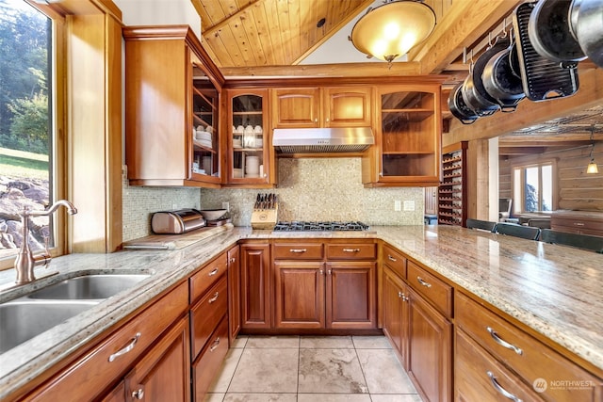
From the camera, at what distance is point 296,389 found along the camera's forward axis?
1.68 meters

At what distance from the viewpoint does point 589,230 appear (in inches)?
212

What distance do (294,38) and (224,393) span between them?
372 centimetres

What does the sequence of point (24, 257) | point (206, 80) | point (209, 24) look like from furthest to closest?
point (209, 24), point (206, 80), point (24, 257)

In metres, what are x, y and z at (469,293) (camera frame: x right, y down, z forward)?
(0.67, 0.37, 1.03)

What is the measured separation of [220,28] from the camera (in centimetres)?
263

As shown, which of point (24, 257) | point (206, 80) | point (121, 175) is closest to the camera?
point (24, 257)

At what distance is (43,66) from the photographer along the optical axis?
1446 millimetres

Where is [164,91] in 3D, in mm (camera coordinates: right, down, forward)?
(-947, -755, 1780)

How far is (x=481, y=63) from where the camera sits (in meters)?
1.36

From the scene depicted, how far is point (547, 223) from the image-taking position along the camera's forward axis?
21.2ft

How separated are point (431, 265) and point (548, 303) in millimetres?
523

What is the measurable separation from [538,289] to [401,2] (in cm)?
145

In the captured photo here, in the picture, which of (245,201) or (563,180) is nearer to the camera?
(245,201)

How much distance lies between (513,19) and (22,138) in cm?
232

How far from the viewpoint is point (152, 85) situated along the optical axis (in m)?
1.78

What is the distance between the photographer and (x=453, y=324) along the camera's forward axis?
1.15m

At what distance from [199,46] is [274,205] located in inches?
59.7

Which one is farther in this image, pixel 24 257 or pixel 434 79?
pixel 434 79

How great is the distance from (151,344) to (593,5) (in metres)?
1.68

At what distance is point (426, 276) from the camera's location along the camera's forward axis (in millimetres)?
1384

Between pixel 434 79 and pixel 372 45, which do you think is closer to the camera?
pixel 372 45

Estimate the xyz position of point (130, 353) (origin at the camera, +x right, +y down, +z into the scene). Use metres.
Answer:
(-0.56, 0.50, 0.84)
